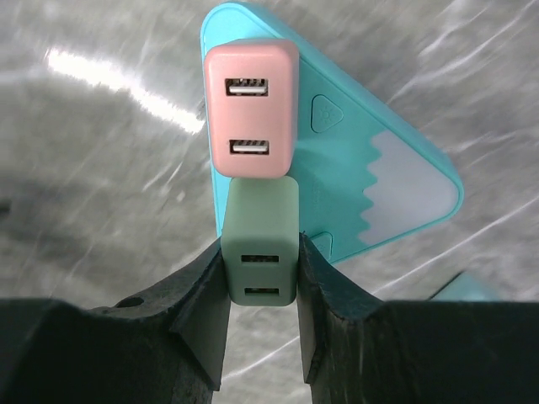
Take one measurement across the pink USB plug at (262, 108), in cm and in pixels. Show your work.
Real size ~ 2.7 cm
Opposite edges: (207, 108), (296, 108)
Size in the image = 296 - 207 = 89 px
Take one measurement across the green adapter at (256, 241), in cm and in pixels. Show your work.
Real size ~ 2.6 cm
Opposite edges: (221, 241), (298, 241)
Size in the image = 298 - 221 = 77 px
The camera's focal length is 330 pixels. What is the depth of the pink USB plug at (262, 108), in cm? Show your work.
Depth = focal length * real size / size in the image = 330 * 2.7 / 89 = 10.0 cm
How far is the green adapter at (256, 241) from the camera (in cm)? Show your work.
Depth = focal length * real size / size in the image = 330 * 2.6 / 77 = 11.1 cm
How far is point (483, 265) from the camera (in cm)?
22.0
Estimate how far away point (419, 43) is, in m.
0.161
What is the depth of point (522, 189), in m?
0.195
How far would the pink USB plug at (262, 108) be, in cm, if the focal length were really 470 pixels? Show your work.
Depth = focal length * real size / size in the image = 470 * 2.7 / 89 = 14.3 cm
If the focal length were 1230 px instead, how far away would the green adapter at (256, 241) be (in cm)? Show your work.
Depth = focal length * real size / size in the image = 1230 * 2.6 / 77 = 41.5 cm
